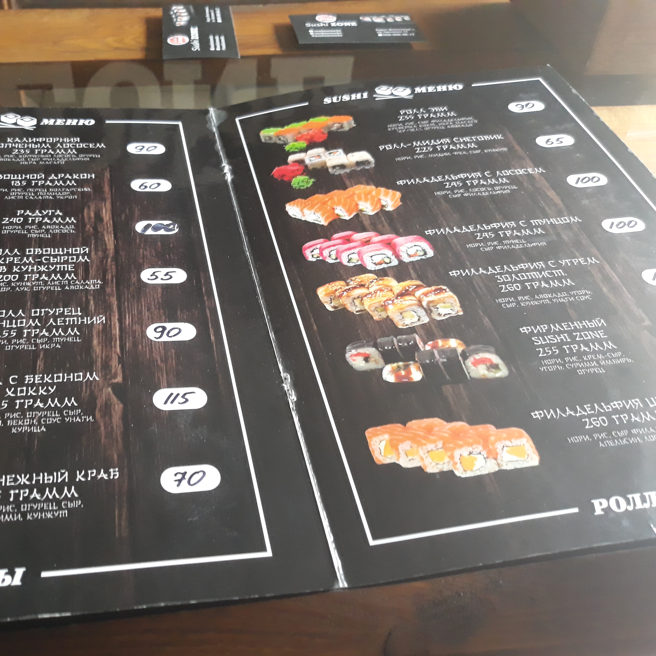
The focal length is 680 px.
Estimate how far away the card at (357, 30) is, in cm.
48.3
